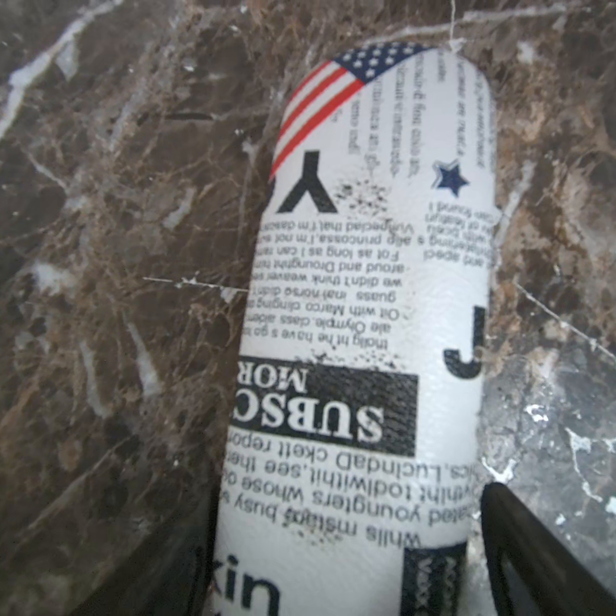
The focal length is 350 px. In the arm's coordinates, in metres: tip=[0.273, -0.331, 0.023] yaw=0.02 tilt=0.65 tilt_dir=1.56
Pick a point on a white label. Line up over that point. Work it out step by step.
White label: pixel (347, 499)
Spot straight below the gripper: (349, 502)
Gap right in the picture ~ 0.000 m
Gap up in the picture ~ 0.009 m
Picture right, in the arm's axes = (cos(yaw), sin(yaw)) = (cos(0.02), sin(0.02)) = (1.000, 0.020)
Picture up, in the arm's axes = (-sin(yaw), cos(yaw)) = (-0.020, 1.000)
Move = gap right * picture right + gap up * picture up = 0.000 * (1.000, 0.020) + 0.009 * (-0.020, 1.000) = (0.000, 0.009) m
Goal = tip + move = (0.273, -0.331) + (0.000, 0.009) = (0.273, -0.322) m
Distance to move = sqrt(0.000**2 + 0.009**2) = 0.009 m
Lined up before moving (within 0.02 m)? 0.009 < 0.02, so yes
